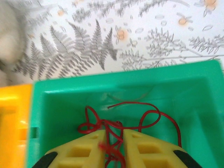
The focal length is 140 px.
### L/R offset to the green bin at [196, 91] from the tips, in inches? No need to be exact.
right: 2 inches

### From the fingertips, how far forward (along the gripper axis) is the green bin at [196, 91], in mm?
8 millimeters

